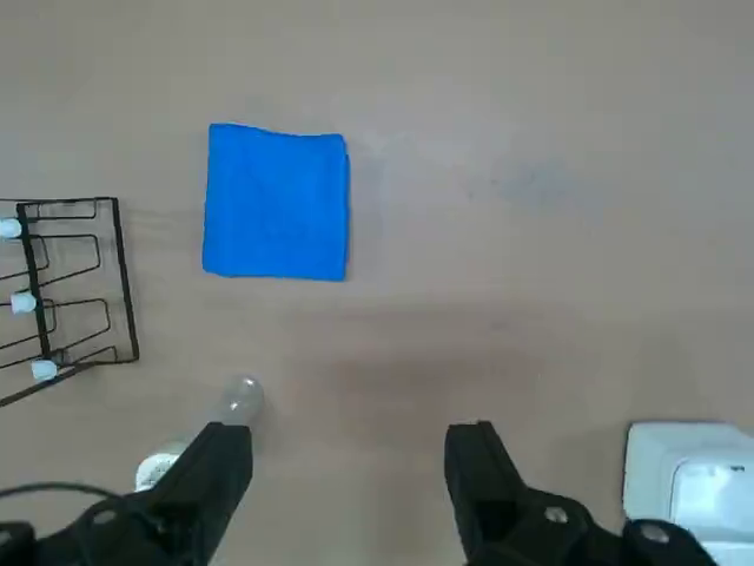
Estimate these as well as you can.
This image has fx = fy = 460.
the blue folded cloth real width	18.5 centimeters
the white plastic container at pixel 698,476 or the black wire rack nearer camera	the white plastic container
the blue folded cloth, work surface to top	1.9 centimeters
